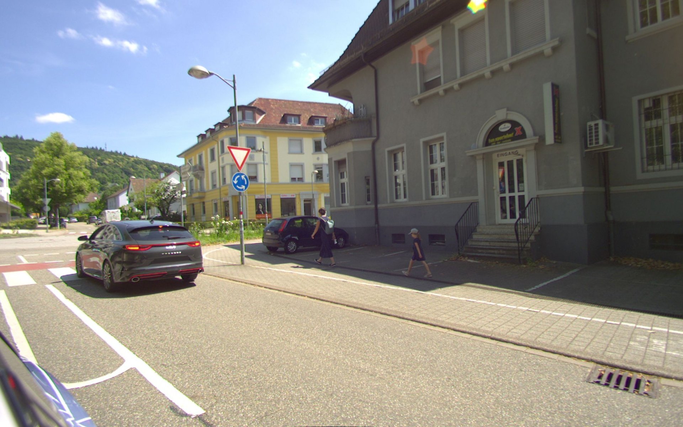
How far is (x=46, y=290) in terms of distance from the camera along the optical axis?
7.40 meters

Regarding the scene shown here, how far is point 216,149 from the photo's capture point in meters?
44.0

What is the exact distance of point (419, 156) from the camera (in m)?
13.8

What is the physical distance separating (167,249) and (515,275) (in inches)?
301

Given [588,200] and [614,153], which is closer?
[588,200]

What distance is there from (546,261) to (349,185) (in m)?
8.76

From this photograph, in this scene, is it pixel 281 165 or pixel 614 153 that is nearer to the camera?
pixel 614 153

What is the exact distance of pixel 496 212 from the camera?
457 inches

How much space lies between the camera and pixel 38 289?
7.54 meters

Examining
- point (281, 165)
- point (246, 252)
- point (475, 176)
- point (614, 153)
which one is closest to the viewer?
point (614, 153)

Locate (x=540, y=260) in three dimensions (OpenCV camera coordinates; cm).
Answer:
(575, 131, 996)

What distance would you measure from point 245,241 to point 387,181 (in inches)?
373

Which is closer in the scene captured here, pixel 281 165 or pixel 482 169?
pixel 482 169

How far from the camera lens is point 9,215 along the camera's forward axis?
2703 inches

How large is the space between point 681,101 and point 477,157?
5.01 m

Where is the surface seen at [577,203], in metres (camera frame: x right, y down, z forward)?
(6.40, -0.23, 9.43)

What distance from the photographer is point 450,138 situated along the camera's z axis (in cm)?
1270

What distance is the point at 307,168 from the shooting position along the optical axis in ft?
142

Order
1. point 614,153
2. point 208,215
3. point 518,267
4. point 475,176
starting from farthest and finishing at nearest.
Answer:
1. point 208,215
2. point 475,176
3. point 614,153
4. point 518,267

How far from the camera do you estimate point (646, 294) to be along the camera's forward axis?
20.7ft

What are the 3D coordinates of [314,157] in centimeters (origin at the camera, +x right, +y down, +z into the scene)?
(-268, -648, 4337)

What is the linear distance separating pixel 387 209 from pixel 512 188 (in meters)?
5.25

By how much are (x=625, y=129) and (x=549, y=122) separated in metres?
2.08
